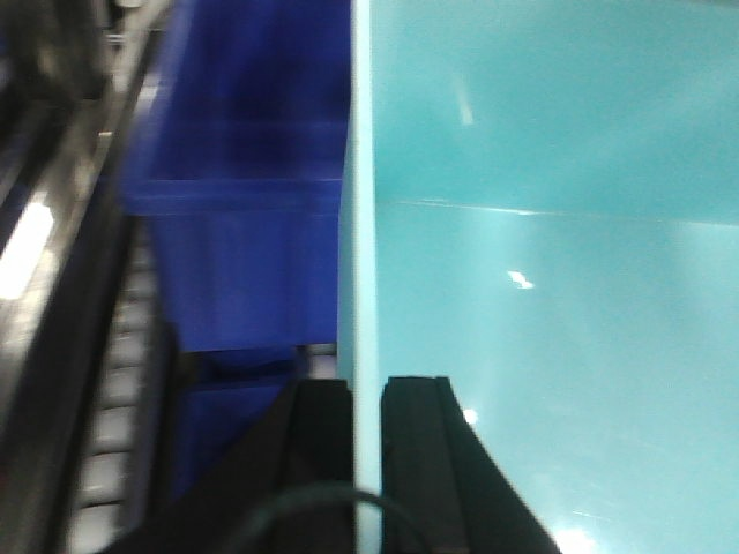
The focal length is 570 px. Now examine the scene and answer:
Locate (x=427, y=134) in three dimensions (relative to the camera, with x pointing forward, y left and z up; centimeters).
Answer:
(23.6, -3.0, 4.8)

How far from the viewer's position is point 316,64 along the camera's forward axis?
76.7 cm

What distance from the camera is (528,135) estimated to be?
233 mm

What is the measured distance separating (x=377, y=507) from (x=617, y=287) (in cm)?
20.0

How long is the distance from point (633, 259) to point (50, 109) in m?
0.681

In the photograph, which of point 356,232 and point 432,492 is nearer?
point 432,492

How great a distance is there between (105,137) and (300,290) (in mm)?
384

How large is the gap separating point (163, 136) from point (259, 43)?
39.6cm

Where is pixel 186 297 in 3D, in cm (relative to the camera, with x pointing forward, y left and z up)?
(42.6, 12.6, -3.6)

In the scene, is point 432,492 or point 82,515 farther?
point 82,515

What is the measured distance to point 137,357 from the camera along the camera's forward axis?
504mm

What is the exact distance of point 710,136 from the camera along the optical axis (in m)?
0.236

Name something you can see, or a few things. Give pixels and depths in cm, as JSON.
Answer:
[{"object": "pale aqua blue bin", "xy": [554, 266], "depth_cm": 24.2}]

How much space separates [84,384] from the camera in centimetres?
44.1

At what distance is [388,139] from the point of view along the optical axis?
0.785ft

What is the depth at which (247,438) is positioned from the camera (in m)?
0.093

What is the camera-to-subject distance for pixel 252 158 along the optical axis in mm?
689
